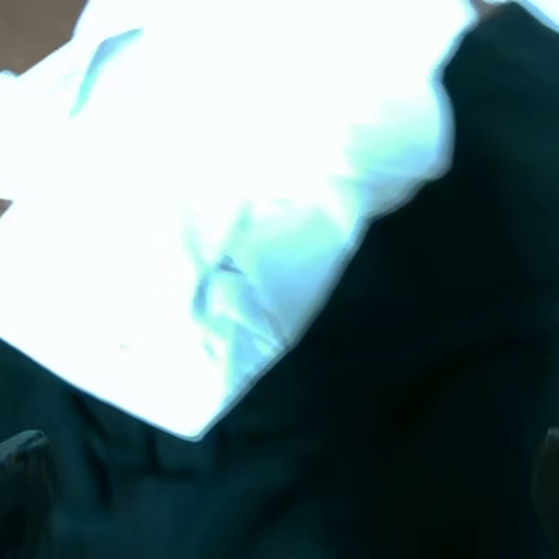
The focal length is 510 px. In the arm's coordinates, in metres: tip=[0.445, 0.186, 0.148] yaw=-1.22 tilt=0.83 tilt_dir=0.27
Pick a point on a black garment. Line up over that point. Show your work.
Black garment: pixel (513, 323)
Going straight down, the gripper lands at: (267, 468)
Gap right in the image ≈ 0.119 m
Gap up in the image ≈ 0.068 m
Image right, in the arm's axes = (cos(yaw), sin(yaw)) = (cos(-1.22), sin(-1.22)) = (0.344, -0.939)
Image up, in the arm's axes = (-sin(yaw), cos(yaw)) = (0.939, 0.344)
Move = gap right × image right + gap up × image up = 0.119 × (0.344, -0.939) + 0.068 × (0.939, 0.344) = (0.105, -0.088) m
Goal = tip + move = (0.445, 0.186) + (0.105, -0.088) = (0.550, 0.098) m
Distance to move = √(0.105² + (-0.088)²) = 0.137 m
Already lined up (within 0.02 m)? 0.137 ≥ 0.02, so no
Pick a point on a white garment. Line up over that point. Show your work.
White garment: pixel (211, 137)
Going straight down, the gripper lands at: (267, 468)
Gap right in the image ≈ -0.035 m
Gap up in the image ≈ 0.166 m
Image right, in the arm's axes = (cos(yaw), sin(yaw)) = (cos(-1.22), sin(-1.22)) = (0.344, -0.939)
Image up, in the arm's axes = (-sin(yaw), cos(yaw)) = (0.939, 0.344)
Move = gap right × image right + gap up × image up = -0.035 × (0.344, -0.939) + 0.166 × (0.939, 0.344) = (0.144, 0.090) m
Goal = tip + move = (0.445, 0.186) + (0.144, 0.090) = (0.589, 0.276) m
Distance to move = √(0.144² + 0.090²) = 0.170 m
Already lined up (within 0.02 m)? 0.170 ≥ 0.02, so no
